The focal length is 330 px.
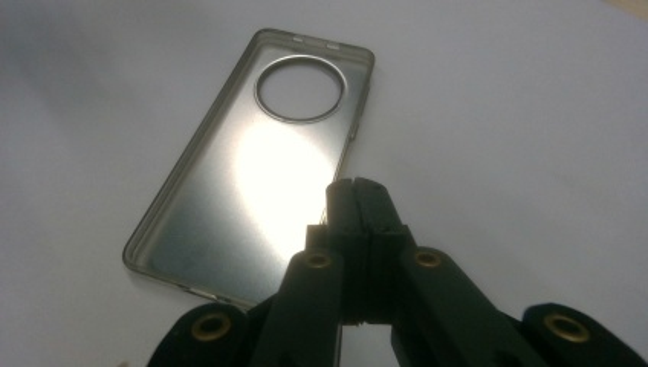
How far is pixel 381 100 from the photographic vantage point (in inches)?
8.03

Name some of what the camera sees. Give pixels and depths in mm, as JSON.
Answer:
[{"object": "case", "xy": [246, 184], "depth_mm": 169}]

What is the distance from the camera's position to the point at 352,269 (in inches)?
3.11

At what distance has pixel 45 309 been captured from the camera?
5.30 inches

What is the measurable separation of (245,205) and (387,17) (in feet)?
0.601

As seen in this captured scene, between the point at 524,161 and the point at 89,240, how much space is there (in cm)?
22.6

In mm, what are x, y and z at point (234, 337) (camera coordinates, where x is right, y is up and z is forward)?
(-15, -25, 54)

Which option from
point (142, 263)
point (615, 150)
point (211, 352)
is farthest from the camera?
point (615, 150)

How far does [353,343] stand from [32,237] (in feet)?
0.495

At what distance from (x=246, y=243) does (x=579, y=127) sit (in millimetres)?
207

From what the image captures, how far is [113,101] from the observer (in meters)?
0.193

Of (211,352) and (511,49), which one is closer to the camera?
(211,352)

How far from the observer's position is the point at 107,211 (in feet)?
0.518

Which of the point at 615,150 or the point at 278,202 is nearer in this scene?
the point at 278,202

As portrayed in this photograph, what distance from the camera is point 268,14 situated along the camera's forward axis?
0.799 feet

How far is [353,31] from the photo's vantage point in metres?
0.238

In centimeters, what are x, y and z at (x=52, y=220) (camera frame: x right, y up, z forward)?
(-12.7, -1.7, 15.4)

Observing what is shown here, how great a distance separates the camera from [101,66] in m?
0.207
